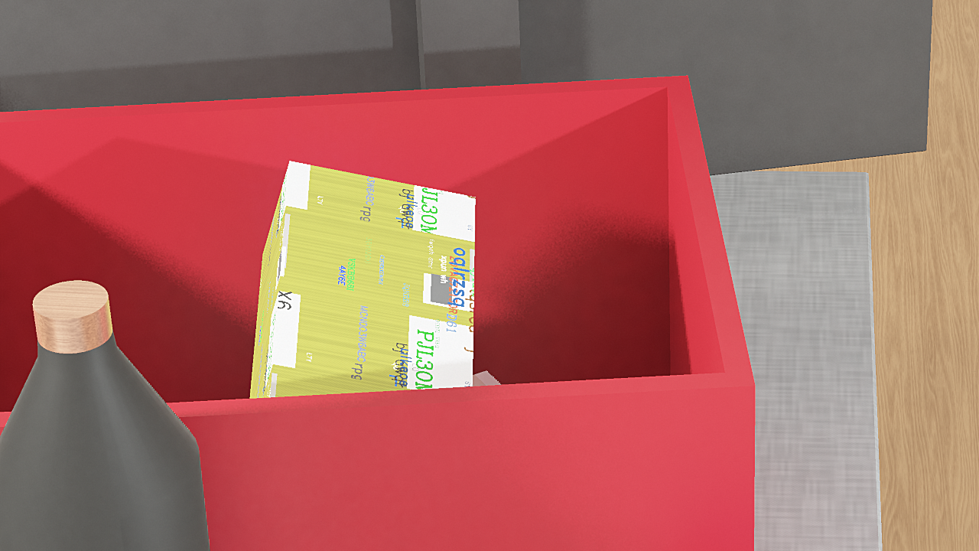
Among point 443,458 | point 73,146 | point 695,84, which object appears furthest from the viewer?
point 695,84

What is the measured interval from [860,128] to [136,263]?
1.501 feet

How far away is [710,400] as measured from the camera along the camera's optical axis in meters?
1.226

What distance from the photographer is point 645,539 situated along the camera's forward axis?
1263 millimetres

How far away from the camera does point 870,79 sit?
1683 mm

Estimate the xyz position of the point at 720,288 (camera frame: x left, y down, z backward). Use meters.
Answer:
(-0.106, 0.006, -1.295)

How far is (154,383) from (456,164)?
212 millimetres

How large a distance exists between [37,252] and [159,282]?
6.6 centimetres

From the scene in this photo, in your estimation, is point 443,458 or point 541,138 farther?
point 541,138

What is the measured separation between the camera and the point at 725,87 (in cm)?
167.0

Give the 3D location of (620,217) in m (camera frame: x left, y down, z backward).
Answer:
(-0.070, -0.031, -1.510)

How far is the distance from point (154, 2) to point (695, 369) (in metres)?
0.401

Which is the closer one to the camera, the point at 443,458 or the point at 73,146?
the point at 443,458

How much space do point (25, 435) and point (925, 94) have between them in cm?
73.2

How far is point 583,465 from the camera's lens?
124.1 cm

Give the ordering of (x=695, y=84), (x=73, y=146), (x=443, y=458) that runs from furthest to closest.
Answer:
1. (x=695, y=84)
2. (x=73, y=146)
3. (x=443, y=458)

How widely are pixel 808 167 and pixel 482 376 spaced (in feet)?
6.647

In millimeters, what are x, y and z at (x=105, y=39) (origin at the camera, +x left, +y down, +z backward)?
(215, -132, -1592)

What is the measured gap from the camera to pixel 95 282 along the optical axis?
4.981 ft

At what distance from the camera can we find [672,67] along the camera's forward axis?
165.8 centimetres

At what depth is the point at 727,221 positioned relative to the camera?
5.881 ft

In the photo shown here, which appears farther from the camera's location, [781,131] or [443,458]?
[781,131]

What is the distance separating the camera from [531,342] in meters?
1.547
